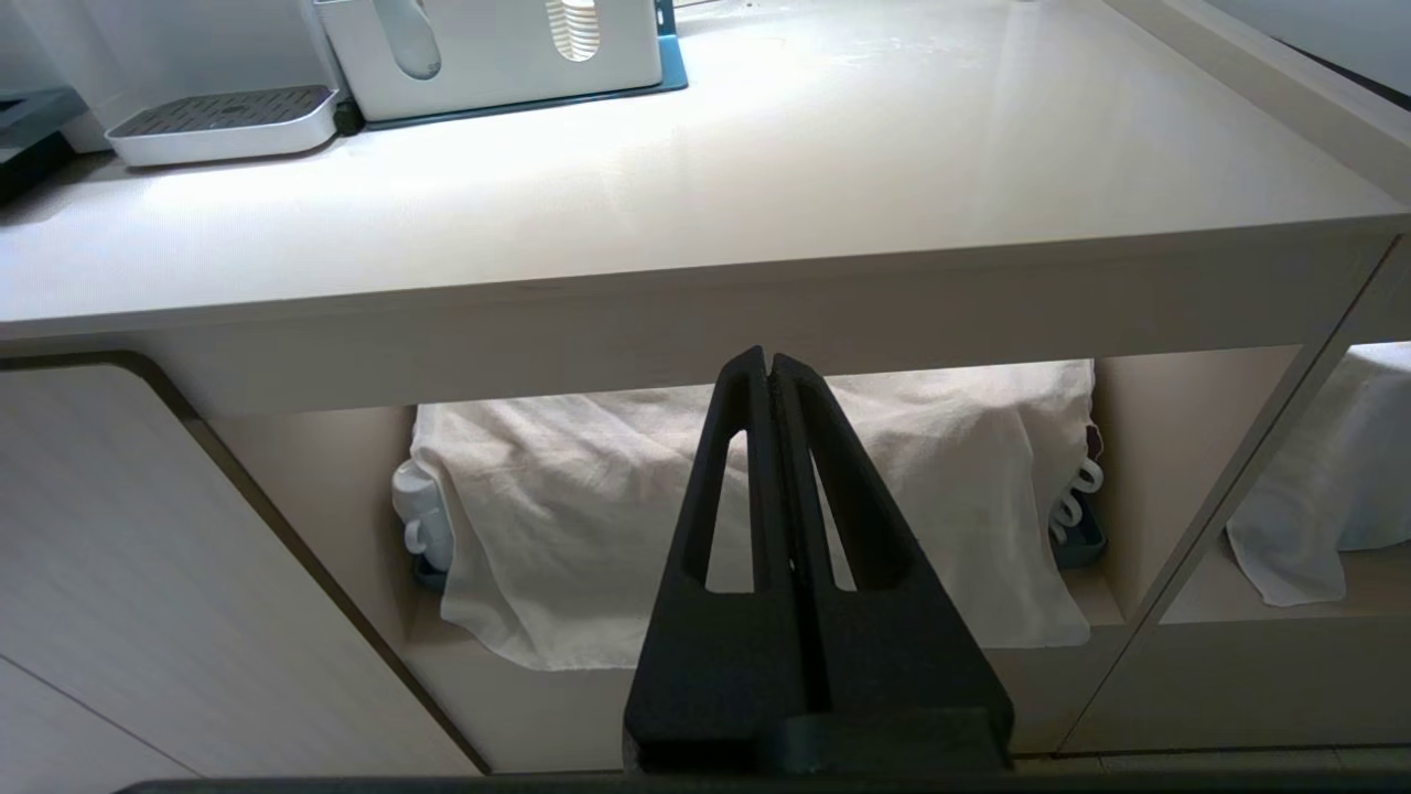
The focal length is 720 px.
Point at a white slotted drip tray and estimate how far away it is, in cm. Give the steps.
Location: (221, 121)
Edge pixels: (108, 139), (333, 116)
Size in pixels = √((333 - 108)² + (139 - 116)²) = 226 px
True size ≈ 18.6 cm
Distance = focal length · true size / size in pixels = 720 · 18.6 / 226 = 59.3 cm
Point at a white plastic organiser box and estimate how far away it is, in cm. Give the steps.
Location: (497, 50)
Edge pixels: (341, 61), (661, 61)
Size in pixels = 661 - 341 = 320 px
True size ≈ 27.8 cm
Distance = focal length · true size / size in pixels = 720 · 27.8 / 320 = 62.5 cm
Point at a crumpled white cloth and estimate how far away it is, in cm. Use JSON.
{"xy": [574, 484], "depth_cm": 78.2}
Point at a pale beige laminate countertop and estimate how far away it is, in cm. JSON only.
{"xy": [772, 165], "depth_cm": 52.9}
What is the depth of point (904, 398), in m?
0.76
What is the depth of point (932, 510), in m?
0.75
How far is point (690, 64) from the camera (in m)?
0.70
